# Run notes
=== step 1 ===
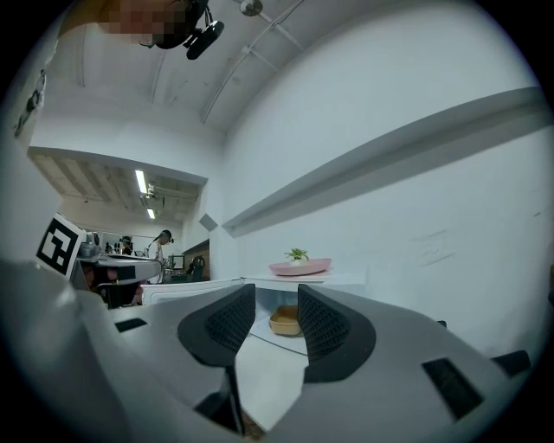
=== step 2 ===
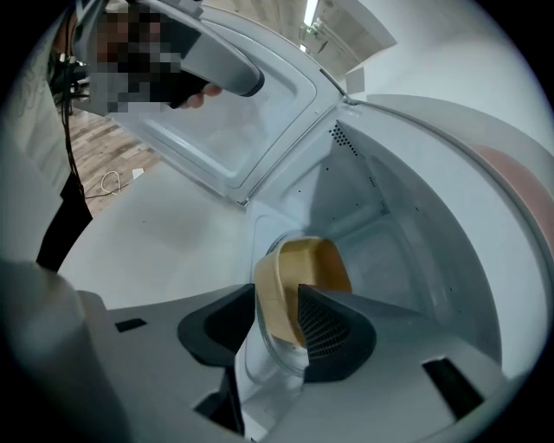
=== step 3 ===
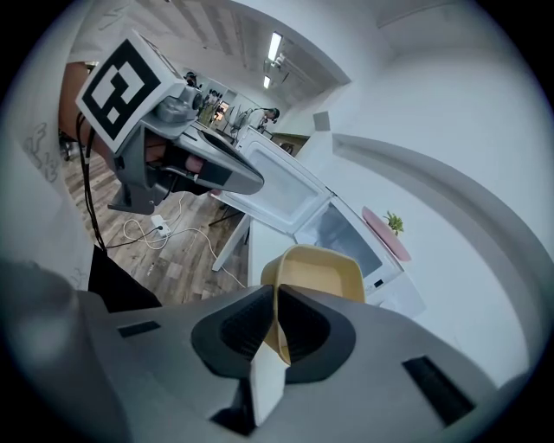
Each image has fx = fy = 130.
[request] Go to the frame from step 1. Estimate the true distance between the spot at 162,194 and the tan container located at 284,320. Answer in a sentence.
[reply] That's roughly 431.2 centimeters.
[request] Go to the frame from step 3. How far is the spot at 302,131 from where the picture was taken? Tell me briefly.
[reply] Roughly 213.3 centimeters.
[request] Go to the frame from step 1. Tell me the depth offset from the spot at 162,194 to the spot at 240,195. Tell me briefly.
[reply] Roughly -181.9 centimeters.
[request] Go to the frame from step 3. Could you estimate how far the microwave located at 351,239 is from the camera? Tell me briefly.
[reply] 60.6 centimeters or so.
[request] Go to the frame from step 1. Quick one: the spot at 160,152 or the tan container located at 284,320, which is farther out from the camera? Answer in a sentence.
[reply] I'd go with the spot at 160,152.
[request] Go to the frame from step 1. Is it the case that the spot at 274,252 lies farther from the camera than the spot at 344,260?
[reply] Yes.
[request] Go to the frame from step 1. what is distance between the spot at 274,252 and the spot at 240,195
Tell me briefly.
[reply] roughly 61.2 centimeters
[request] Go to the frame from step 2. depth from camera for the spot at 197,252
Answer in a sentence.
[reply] The camera is 16.9 centimeters from the spot at 197,252.
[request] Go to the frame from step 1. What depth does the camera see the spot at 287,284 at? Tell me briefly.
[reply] Close to 36.7 centimeters.
